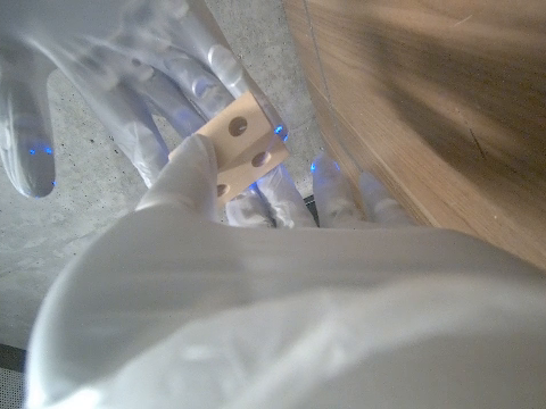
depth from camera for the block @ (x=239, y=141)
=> Approx. 0.138 metres
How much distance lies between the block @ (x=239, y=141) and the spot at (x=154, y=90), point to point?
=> Approx. 0.088 metres
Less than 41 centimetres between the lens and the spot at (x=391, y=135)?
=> Yes
